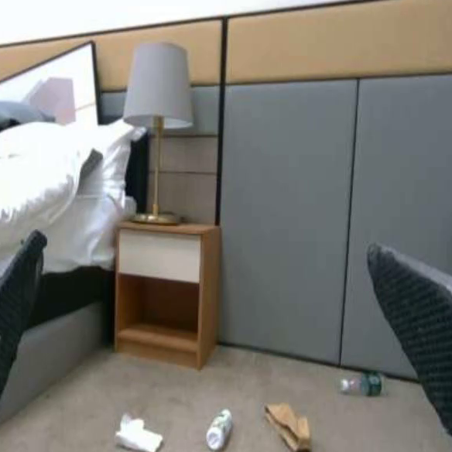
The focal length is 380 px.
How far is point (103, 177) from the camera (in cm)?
154.0
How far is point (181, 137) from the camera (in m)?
1.674
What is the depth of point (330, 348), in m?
1.561
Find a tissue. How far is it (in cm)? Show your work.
Position in the image: (138, 435)
Edges: (118, 428), (162, 444)
Size in pixels = sqrt((162 - 118)^2 + (444 - 428)^2) = 47 px
Physical size ≈ 13.0 cm
Distance from the camera = focal length * physical size / size in pixels = 380 * 13.0 / 47 = 105.1 cm
